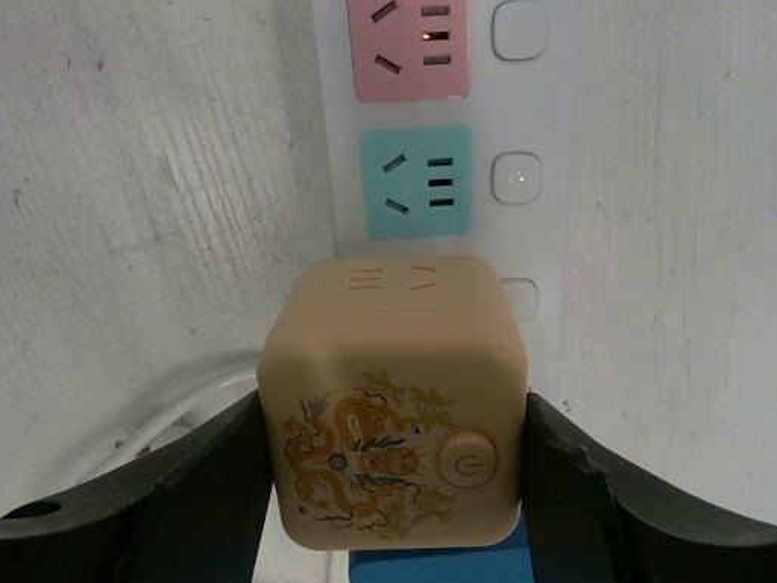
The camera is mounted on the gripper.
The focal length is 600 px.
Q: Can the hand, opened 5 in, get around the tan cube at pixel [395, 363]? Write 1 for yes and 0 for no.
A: 1
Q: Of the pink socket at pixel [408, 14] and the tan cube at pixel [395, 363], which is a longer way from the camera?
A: pink socket
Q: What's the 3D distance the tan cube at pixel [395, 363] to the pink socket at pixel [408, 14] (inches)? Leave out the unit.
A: 4.1
